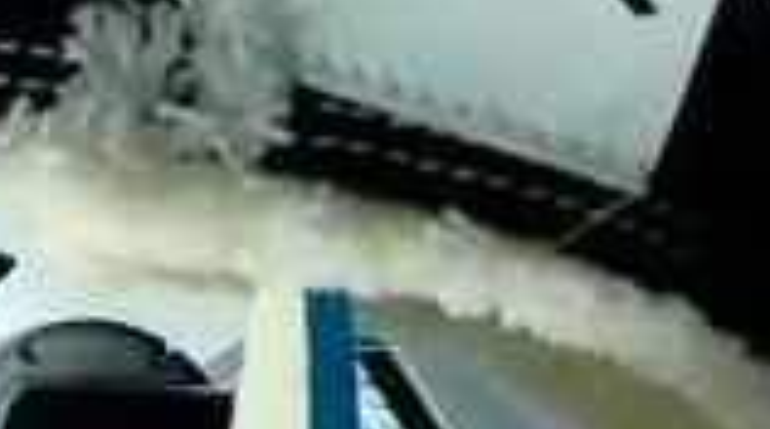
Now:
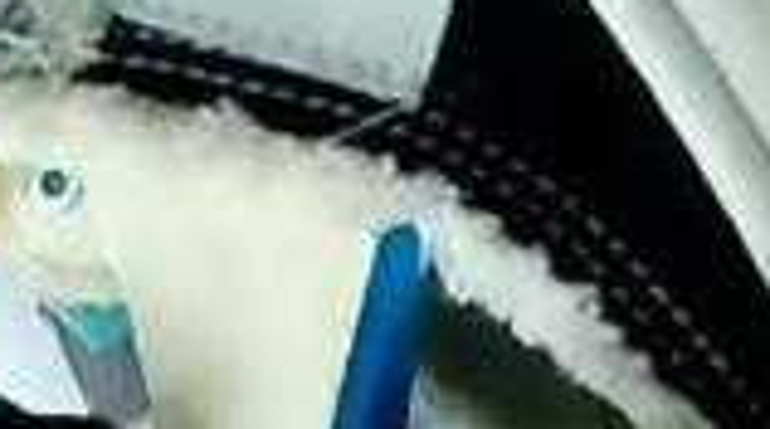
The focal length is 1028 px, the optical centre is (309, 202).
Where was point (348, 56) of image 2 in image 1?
[572, 138]
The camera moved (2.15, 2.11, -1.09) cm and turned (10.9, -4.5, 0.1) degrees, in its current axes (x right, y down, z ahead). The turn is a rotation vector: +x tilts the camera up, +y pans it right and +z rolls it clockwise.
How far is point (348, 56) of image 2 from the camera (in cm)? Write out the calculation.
Same point in image 1: (572, 138)
Lens distortion: small
With the camera's turn undone = (572, 138) rotated by (-10.9, 4.5, -0.1) degrees = (662, 335)
Parallax in x = 662 - 348 = 314 px
Pixels from centre = 662 - 309 = 353 px
Depth = (focal length * move right - pixels from centre * move ahead) / parallax = (1028 * 2.15 - 353 * (-1.09)) / 314 = (2210.2 - (-384.77)) / 314 = 2594.97 / 314 = 8.3 cm
